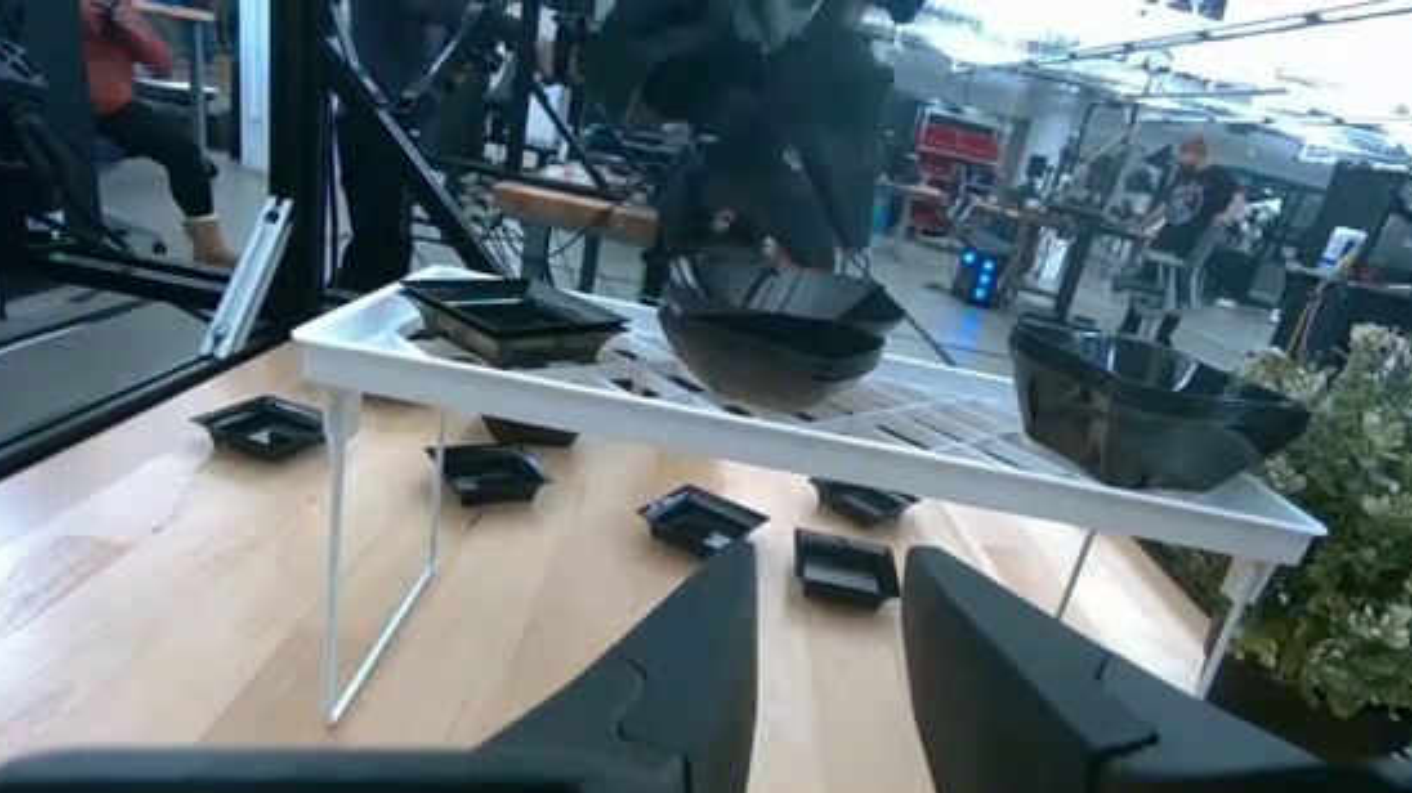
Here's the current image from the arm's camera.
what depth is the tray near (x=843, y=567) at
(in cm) 49.7 cm.
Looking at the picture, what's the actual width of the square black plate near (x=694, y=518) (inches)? 2.3 in.
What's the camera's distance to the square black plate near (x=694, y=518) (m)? 0.515 m.
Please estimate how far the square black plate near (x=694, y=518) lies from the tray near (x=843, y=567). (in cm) 9.6 cm.
